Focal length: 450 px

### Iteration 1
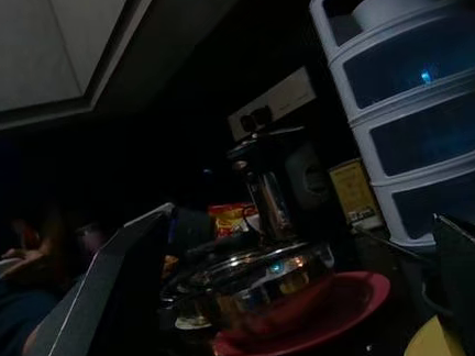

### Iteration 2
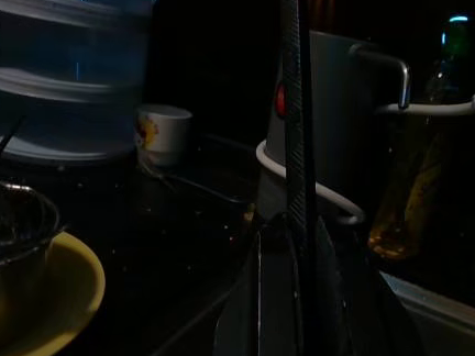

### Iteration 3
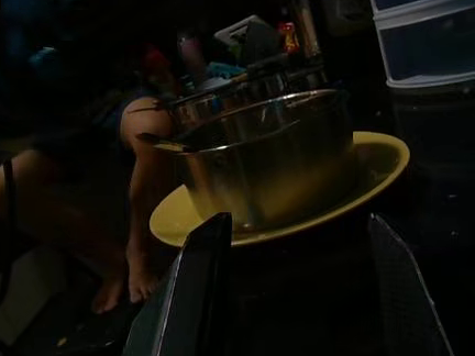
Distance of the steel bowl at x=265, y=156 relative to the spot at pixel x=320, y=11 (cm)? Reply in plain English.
It's about 64.8cm.
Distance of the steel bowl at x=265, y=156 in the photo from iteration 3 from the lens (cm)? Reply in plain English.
The depth is 28.6cm.
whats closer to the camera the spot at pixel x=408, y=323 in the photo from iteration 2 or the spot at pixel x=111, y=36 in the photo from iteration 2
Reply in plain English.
The nearer one is the spot at pixel x=408, y=323 in the photo from iteration 2.
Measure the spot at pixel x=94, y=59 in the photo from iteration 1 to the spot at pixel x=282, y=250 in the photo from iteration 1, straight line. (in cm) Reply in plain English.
Roughly 97.2cm.
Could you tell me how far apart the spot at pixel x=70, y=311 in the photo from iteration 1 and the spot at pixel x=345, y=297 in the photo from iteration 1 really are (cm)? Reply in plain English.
It's about 48.5cm.
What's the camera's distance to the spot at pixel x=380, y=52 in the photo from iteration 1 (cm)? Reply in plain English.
About 60.6cm from the camera.
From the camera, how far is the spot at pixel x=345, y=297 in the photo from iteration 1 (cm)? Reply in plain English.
Roughly 51.8cm from the viewpoint.
